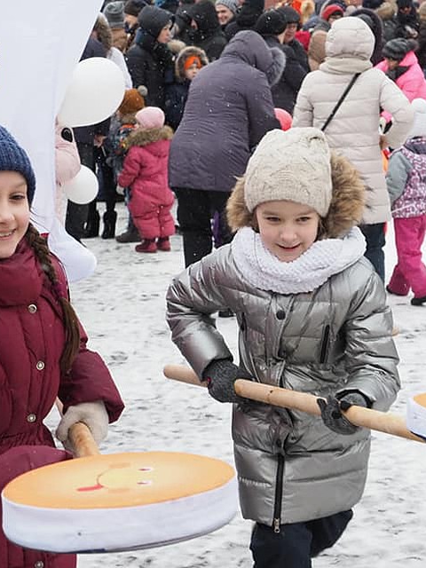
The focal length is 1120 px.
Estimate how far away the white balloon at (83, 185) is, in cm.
583.6
